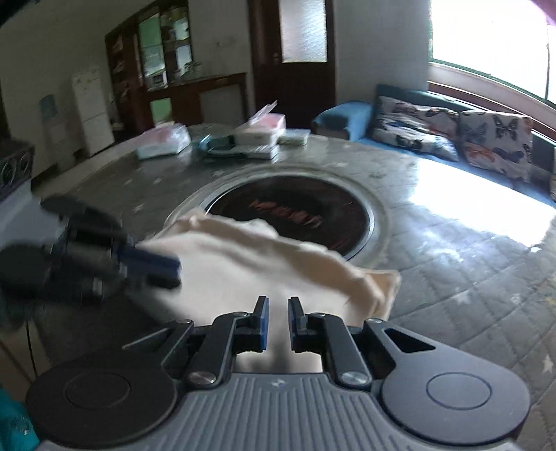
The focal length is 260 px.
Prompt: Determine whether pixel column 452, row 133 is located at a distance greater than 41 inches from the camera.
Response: yes

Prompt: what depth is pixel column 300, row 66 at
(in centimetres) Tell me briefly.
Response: From the lens, pixel column 300, row 66 is about 212.1 centimetres away.

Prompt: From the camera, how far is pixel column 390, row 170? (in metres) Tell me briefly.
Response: From the lens, pixel column 390, row 170 is about 0.454 metres away.

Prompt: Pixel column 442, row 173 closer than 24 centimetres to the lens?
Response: no

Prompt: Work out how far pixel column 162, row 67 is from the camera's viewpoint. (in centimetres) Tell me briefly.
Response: The camera sees pixel column 162, row 67 at a depth of 367.4 centimetres.

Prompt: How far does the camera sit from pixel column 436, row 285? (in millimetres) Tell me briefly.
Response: Pixel column 436, row 285 has a depth from the camera of 237 millimetres.

